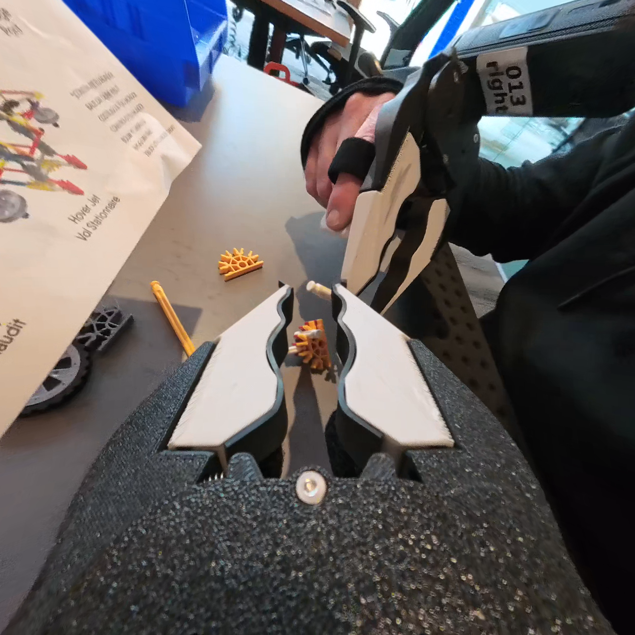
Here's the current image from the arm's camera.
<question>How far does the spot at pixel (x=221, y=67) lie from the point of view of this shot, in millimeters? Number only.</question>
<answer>417</answer>
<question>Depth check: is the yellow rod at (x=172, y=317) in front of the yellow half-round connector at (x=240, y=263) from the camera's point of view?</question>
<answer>Yes.</answer>
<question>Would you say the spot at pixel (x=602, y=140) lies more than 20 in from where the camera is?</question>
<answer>No.</answer>
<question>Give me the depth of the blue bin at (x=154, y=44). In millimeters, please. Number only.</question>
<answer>269</answer>
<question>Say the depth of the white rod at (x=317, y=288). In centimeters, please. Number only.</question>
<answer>15.3</answer>
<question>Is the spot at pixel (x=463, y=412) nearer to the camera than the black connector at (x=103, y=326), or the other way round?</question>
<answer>spot at pixel (x=463, y=412)</answer>
